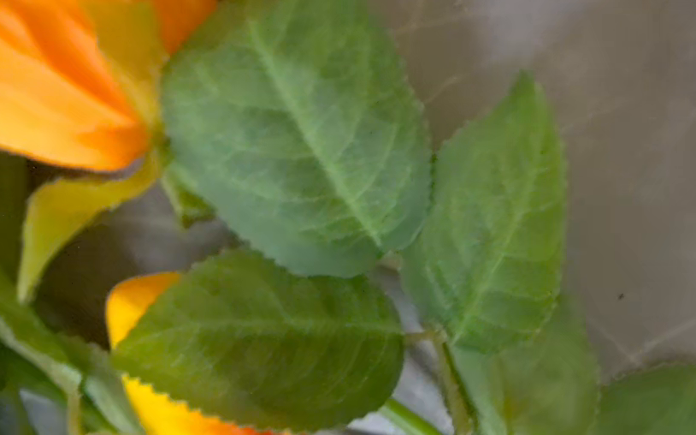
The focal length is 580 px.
Prompt: Distance of the surface at <163, 306> from the lens?
Response: 0.108 metres

Prompt: Depth reading at the surface at <298, 227>?
Response: 0.108 metres

Prompt: what's the real distance the surface at <573, 377> to the surface at <298, 227>
Response: 0.059 metres

Prompt: Based on this photo, what's the distance between the surface at <634, 157> and the surface at <251, 403>?
Response: 0.083 metres

Prompt: Looking at this photo, what's the depth of the surface at <573, 377>?
Response: 0.107 metres

Prompt: Depth of the surface at <634, 157> from the viewer?
Response: 0.104 metres

